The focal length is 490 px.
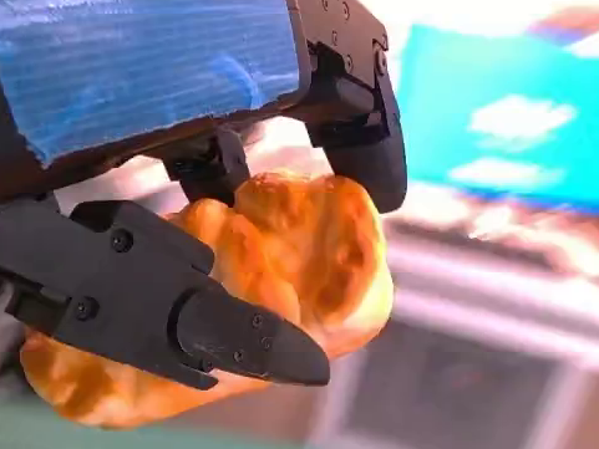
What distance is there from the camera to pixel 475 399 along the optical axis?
1.11 meters

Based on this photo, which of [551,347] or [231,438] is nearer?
[231,438]

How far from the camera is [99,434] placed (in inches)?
14.62

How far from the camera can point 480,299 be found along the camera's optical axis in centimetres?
92.7

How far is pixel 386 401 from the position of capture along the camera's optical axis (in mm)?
1147

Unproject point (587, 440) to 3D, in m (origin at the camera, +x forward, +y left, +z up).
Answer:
(1.805, -1.099, -0.829)

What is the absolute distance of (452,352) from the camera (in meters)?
1.08

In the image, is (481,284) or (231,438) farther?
(481,284)

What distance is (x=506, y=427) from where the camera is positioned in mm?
1115

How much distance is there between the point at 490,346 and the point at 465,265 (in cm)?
24.7

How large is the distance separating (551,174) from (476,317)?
1.043 feet

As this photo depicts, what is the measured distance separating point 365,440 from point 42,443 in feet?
3.21

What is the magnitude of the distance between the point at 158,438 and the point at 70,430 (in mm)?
66

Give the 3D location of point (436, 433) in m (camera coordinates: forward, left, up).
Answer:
(1.148, -0.329, -0.503)

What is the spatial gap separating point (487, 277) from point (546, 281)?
0.13 m

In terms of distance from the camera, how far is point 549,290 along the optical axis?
2.973ft

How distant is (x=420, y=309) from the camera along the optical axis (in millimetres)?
960

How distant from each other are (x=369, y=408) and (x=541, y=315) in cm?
46.9

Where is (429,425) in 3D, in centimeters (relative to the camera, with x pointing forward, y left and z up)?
(114.5, -31.0, -48.3)

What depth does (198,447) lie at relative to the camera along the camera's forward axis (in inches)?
15.10
